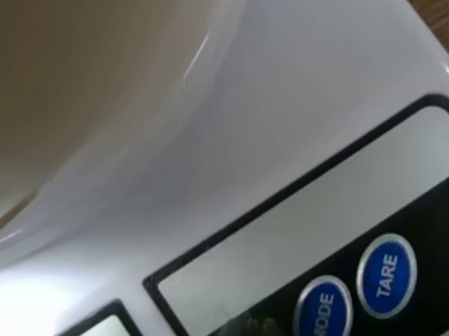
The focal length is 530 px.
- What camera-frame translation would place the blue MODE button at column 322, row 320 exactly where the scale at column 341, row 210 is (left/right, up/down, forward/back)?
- right by 0.4 centimeters, up by 2.0 centimeters and forward by 0.1 centimeters
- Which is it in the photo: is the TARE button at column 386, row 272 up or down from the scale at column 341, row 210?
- down
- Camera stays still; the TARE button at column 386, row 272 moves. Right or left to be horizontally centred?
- left
